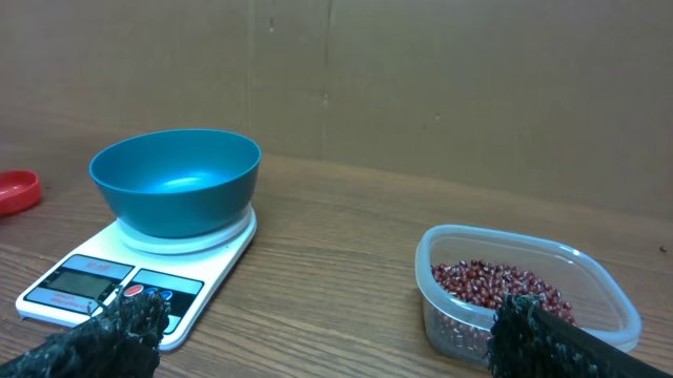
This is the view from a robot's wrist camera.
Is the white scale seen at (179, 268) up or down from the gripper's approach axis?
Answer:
It's down.
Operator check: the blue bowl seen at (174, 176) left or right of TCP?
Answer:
My answer: left.
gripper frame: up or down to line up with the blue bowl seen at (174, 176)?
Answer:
Shift down.
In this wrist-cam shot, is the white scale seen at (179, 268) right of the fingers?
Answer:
no
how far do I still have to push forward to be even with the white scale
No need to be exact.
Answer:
I'd say 8 inches.
